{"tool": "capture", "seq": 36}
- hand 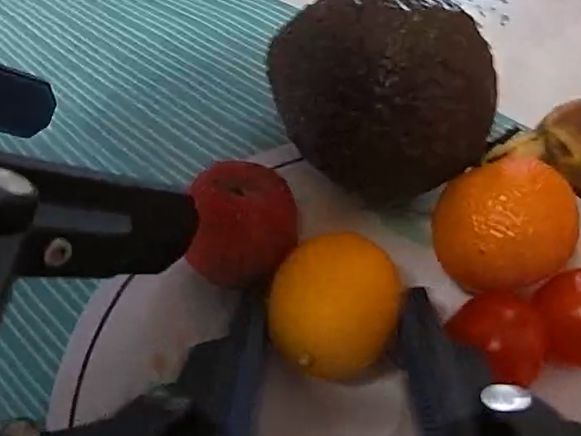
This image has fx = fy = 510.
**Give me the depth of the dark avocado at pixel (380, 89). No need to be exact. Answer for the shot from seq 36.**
121 mm

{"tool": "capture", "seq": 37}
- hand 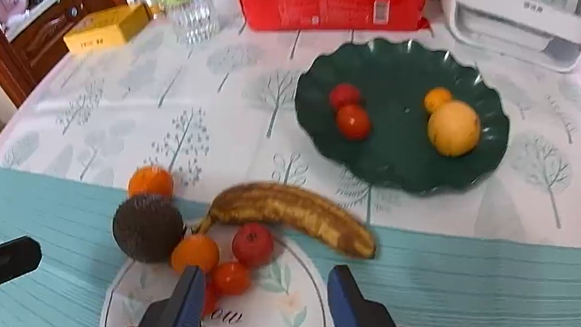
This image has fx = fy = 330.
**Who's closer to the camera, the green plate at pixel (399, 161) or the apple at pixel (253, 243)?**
the apple

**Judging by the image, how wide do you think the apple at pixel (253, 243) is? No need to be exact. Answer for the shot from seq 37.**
35 mm

